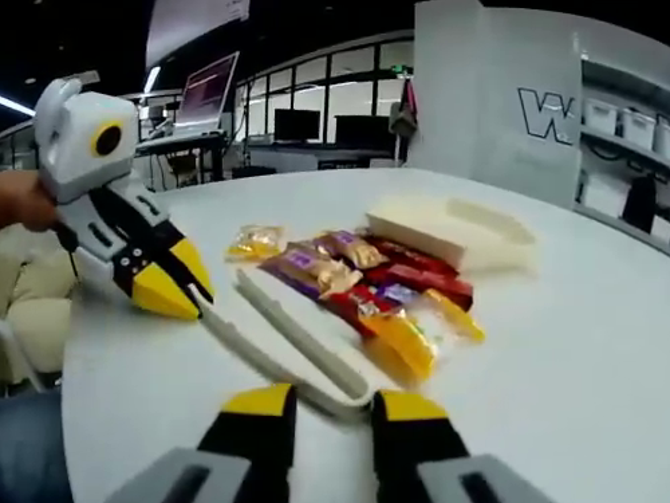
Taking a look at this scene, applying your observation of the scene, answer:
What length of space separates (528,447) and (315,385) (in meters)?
0.110

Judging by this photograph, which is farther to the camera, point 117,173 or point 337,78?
point 337,78

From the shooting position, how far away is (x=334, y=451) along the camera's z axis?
0.094 m

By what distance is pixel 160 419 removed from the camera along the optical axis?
0.311 feet

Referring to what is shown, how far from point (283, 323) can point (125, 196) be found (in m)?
0.154

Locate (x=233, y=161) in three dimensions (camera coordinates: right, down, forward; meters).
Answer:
(-1.769, -1.593, 4.555)

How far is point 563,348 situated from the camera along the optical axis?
0.145 meters

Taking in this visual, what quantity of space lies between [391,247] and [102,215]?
9.67 inches

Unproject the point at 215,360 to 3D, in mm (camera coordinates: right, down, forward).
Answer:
(-66, 59, 137)

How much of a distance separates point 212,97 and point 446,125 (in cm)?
230.9

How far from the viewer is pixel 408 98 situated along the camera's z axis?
236.8 centimetres

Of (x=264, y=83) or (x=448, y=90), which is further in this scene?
(x=264, y=83)

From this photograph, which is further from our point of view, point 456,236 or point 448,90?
point 448,90

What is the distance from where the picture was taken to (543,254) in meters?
0.318

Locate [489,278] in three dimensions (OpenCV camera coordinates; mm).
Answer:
(150, 25, 243)

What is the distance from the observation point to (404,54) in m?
2.992

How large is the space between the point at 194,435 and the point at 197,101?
36.84 inches

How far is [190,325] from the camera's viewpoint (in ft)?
0.532

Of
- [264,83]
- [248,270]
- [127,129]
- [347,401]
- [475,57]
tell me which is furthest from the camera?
[264,83]

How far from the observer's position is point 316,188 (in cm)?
58.4

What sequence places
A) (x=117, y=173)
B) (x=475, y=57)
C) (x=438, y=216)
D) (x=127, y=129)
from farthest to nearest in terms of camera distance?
(x=475, y=57)
(x=438, y=216)
(x=117, y=173)
(x=127, y=129)

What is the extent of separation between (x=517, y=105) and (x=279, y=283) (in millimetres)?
2765

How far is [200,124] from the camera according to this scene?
0.712m
